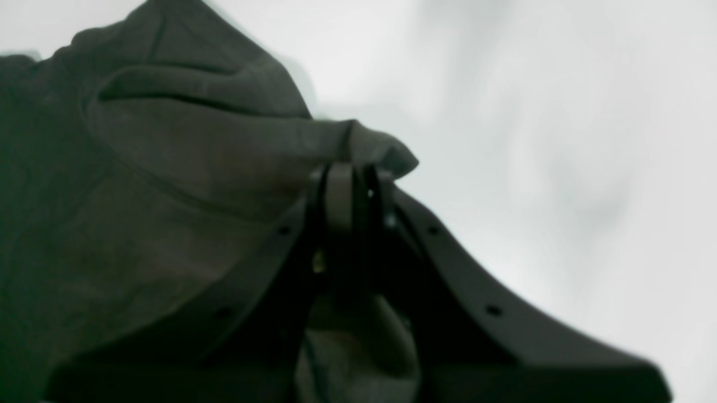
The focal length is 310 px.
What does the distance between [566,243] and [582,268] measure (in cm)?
1.5

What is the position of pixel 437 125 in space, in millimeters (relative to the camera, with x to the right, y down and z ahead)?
(41, -40, 161)

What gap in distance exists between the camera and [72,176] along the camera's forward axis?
0.155 m

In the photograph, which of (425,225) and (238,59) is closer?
(425,225)

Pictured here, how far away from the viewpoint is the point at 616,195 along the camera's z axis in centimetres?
15.3

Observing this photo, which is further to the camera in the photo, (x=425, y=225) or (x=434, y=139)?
(x=434, y=139)

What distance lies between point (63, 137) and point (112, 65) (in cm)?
4.5

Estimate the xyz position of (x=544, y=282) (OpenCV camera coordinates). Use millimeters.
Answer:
(92, 41, 153)

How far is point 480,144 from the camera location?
159 millimetres

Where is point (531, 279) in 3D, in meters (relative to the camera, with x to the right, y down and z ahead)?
(0.086, 0.039, 0.154)

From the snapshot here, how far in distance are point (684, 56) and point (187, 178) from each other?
259 mm

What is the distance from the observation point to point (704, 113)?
5.99 inches

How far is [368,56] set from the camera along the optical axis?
16.3 cm

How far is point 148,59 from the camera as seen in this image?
0.512ft

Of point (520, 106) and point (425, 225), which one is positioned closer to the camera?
point (425, 225)

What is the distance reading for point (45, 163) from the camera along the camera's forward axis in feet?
0.510

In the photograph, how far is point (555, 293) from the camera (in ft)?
0.500

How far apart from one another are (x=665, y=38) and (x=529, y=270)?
0.139 metres

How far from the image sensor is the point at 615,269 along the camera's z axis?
15.2 centimetres

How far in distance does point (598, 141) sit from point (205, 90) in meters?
0.199

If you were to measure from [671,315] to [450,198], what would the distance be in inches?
4.81
